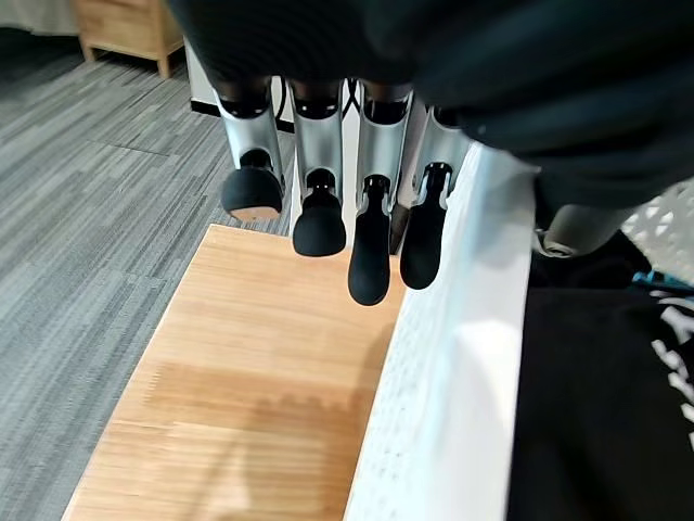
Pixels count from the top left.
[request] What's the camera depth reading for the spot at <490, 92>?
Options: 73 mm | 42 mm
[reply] 73 mm
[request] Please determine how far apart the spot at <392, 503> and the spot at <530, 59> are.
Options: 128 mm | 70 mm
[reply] 128 mm
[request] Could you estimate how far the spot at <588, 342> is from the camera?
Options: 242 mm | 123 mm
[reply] 242 mm
